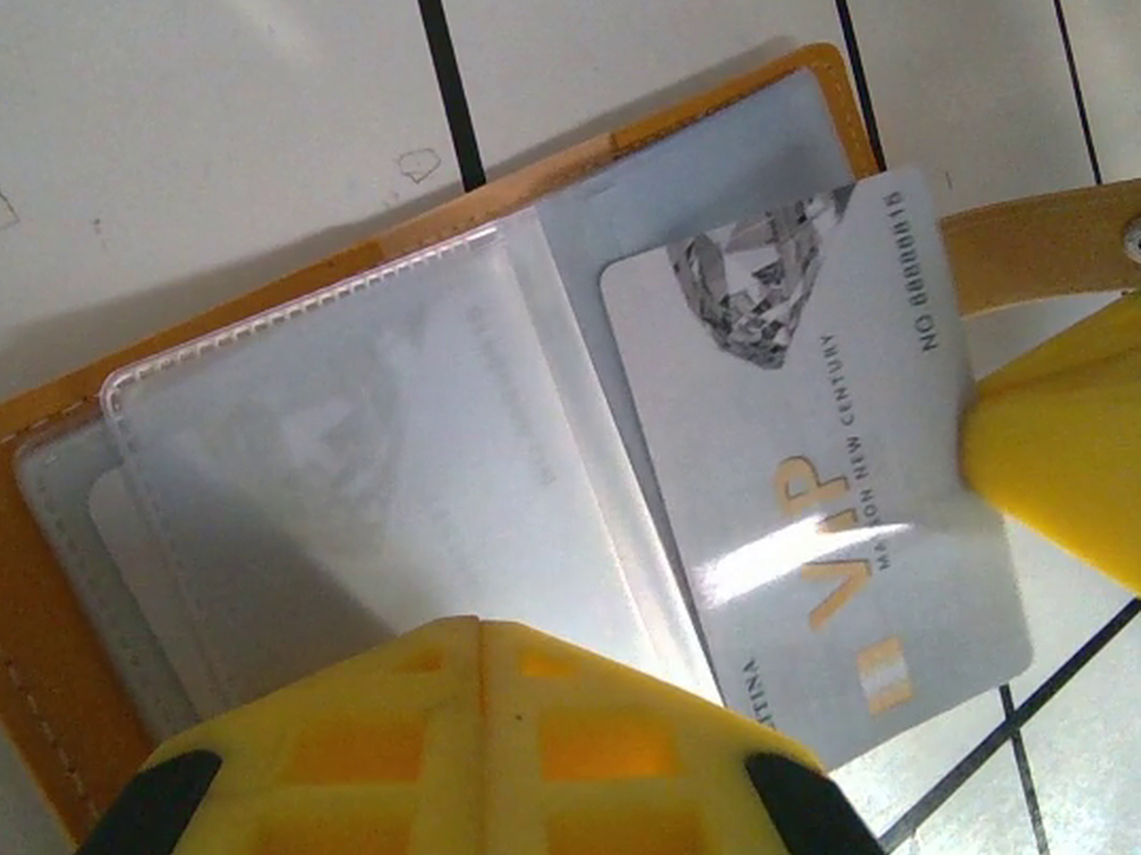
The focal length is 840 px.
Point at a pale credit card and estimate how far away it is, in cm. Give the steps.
Position in the image: (794, 353)
Opposite edges: (758, 217), (906, 727)
Span in pixels = √((906 - 758)² + (727 - 217)²) = 531 px
Real span ≈ 8.4 cm
Depth = focal length × real span / span in pixels = 840 × 8.4 / 531 = 13.3 cm
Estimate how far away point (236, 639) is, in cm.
8.8
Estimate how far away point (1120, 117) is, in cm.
23.5
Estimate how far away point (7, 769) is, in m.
0.081
